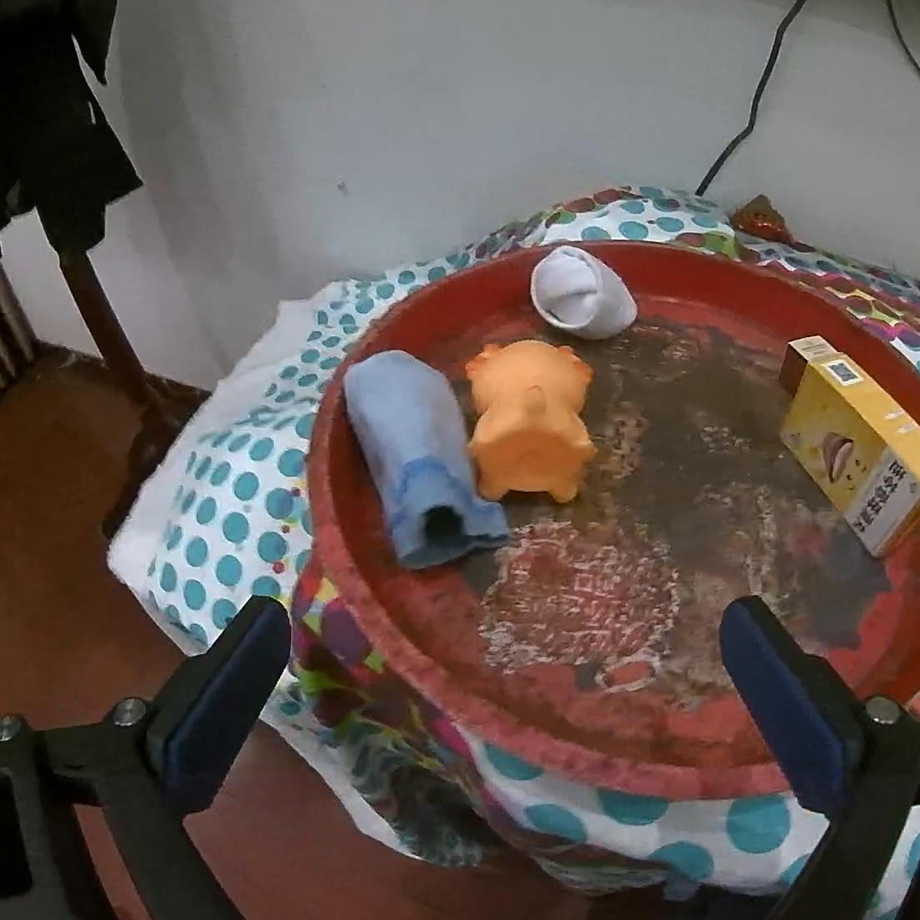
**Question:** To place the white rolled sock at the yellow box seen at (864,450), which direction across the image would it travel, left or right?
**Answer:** right

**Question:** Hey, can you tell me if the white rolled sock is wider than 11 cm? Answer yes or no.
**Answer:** No

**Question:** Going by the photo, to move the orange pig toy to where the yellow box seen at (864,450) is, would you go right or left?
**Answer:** right

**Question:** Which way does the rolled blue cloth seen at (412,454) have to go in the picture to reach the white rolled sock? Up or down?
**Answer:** up

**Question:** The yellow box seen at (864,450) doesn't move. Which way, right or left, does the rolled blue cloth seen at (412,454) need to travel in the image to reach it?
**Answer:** right

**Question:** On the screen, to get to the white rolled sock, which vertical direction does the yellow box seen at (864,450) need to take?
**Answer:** up

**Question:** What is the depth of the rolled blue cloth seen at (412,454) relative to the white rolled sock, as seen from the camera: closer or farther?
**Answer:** closer

